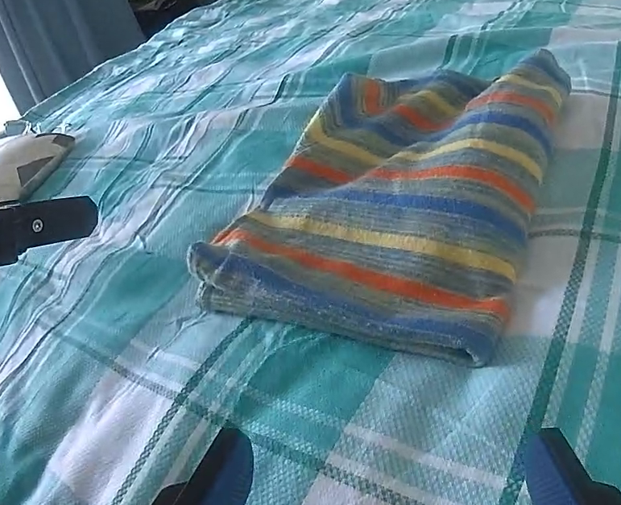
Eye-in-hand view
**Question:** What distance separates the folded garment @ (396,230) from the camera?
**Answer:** 0.283 metres

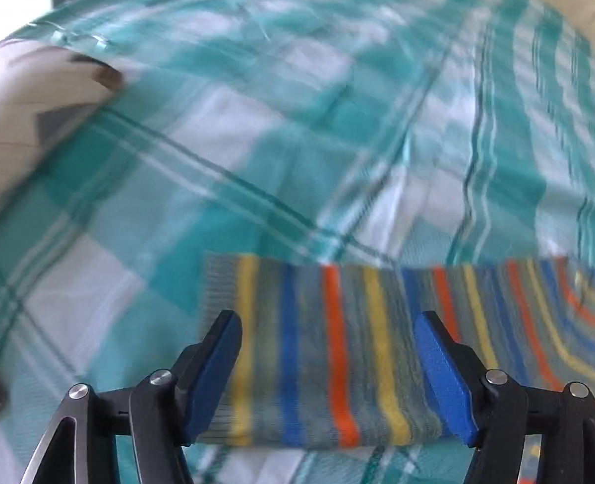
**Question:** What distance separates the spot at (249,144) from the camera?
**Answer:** 0.223 metres

